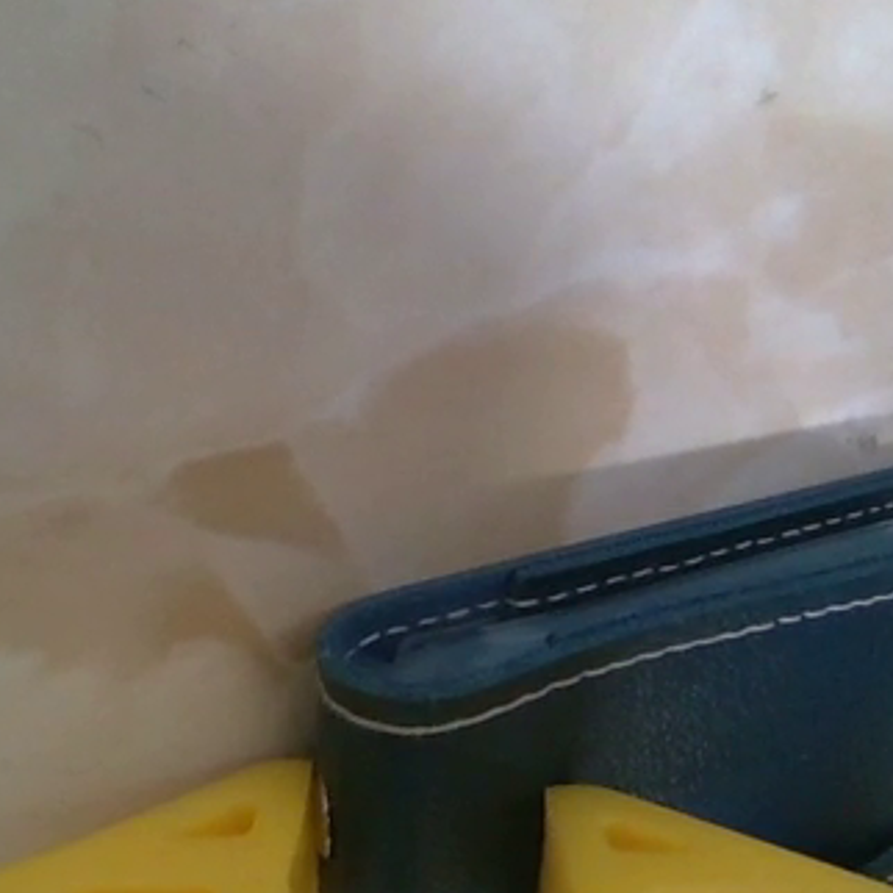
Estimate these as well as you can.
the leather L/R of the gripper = right
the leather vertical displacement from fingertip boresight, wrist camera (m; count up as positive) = 0.012
